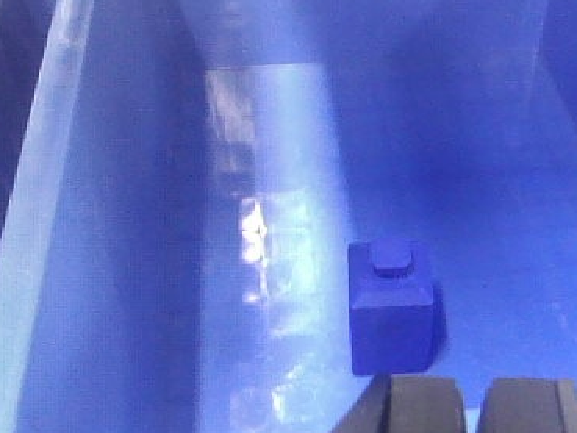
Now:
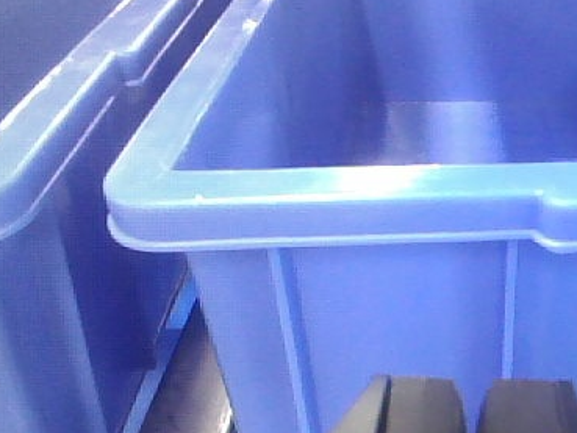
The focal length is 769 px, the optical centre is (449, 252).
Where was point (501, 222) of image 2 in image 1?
out of view
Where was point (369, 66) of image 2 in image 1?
[186, 43]
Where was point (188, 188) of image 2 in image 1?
out of view
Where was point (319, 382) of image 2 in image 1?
out of view
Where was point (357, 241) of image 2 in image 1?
out of view
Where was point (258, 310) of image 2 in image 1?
out of view
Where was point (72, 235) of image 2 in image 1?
out of view
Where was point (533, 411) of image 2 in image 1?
on the gripper
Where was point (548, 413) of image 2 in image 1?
on the gripper
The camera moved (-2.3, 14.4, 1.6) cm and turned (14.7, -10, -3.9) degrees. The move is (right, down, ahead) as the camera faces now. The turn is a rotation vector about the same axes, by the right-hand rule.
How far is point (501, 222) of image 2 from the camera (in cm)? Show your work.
Same point in image 1: out of view, so can't triangulate
Estimated depth ~ 20.8 cm
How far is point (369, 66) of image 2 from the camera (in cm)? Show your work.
Same point in image 1: (186, 43)
Lens distortion: small
Corrected for the turn = (186, 43) rotated by (-14.7, 10, 3.9) degrees = (343, 238)
Disparity in y = 238 - 66 = 172 px
Pixels from centre = 238 - 252 = -14 px
Depth = (focal length * move down - pixels from centre * move ahead) / disparity = (769 * 14.4 - (-14) * 1.6) / 172 = (11073.6 - (-22.4)) / 172 = 11096 / 172 = 64.5 cm
